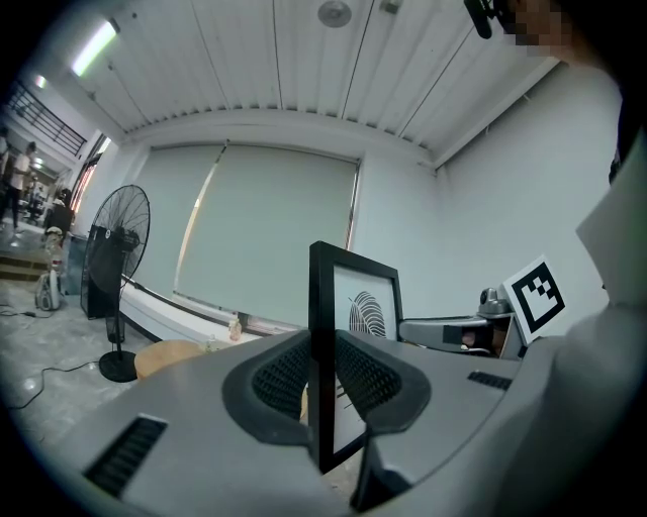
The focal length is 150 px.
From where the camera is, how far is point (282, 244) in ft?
5.725

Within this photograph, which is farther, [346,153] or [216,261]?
[346,153]

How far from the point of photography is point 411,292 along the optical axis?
1.637 metres

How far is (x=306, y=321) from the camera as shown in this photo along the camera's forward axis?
167.1 cm

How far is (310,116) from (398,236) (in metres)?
1.988

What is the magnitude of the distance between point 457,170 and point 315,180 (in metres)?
2.064

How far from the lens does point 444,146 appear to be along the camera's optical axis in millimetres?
1629

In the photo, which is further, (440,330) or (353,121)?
(353,121)

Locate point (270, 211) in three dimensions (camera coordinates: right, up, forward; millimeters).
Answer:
(-673, 566, 1774)

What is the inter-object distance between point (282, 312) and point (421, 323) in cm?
170.7

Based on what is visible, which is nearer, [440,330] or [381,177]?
[440,330]

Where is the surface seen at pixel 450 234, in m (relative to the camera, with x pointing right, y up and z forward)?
(1.652, 0.301, 1.680)

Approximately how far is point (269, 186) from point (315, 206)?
0.672 meters

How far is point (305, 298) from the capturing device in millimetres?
1707

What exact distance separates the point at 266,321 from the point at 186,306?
1.117 meters

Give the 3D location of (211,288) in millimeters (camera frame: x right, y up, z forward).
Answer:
(-1358, -370, 1569)

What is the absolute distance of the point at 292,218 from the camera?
179.9 centimetres

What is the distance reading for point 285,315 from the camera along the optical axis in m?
1.651

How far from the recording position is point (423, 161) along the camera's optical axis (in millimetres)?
1868

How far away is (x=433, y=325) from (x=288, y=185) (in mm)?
2074

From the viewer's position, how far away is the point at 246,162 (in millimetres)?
1816
